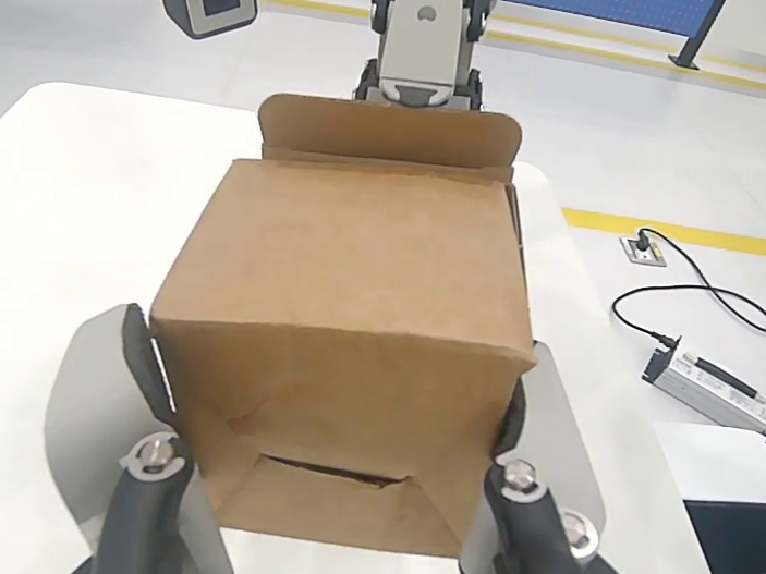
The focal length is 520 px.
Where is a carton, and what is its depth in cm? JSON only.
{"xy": [345, 278], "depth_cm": 10.5}
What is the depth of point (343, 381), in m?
0.102
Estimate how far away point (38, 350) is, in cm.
34.5
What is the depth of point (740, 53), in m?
2.811
